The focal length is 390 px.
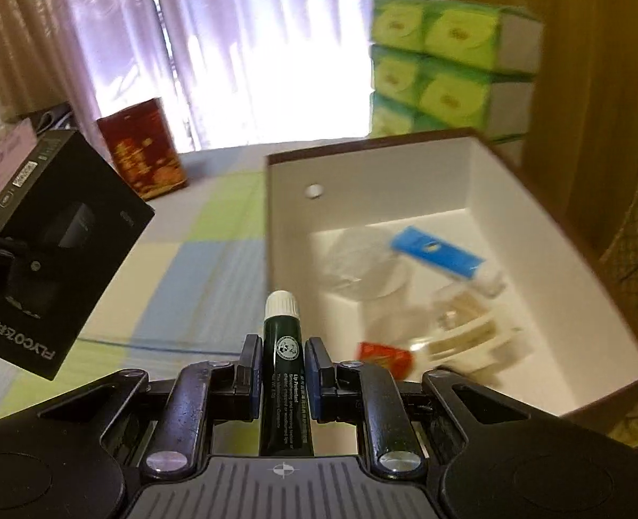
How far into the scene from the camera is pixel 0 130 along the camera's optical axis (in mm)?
1059

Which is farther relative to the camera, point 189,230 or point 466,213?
point 189,230

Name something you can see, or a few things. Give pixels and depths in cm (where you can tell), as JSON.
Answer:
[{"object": "open brown storage box", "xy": [487, 180], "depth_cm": 41.3}, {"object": "red packet", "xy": [383, 353]}, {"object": "dark green lip balm tube", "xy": [284, 362], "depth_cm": 12.2}, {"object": "blue-capped tube", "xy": [438, 255], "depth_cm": 41.9}]

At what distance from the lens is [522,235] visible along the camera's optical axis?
0.355m

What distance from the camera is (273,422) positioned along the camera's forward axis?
0.335 feet

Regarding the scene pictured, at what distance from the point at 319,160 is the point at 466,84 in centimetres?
20.7

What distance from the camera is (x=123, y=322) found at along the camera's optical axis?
0.419 meters

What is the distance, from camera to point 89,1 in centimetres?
112.5

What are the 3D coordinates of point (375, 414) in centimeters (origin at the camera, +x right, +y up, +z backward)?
(1.1, -3.0, -7.3)

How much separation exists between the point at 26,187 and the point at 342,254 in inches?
13.45

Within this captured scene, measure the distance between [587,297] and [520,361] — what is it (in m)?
0.095

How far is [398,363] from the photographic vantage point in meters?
0.322

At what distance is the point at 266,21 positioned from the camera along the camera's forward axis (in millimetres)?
1247

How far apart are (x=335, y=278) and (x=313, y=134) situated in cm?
120.9

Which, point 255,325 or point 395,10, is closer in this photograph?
point 255,325

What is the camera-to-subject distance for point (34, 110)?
4.840 ft

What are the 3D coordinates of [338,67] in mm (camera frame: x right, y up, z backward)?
(82, 694, -1332)

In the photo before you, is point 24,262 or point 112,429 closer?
point 112,429
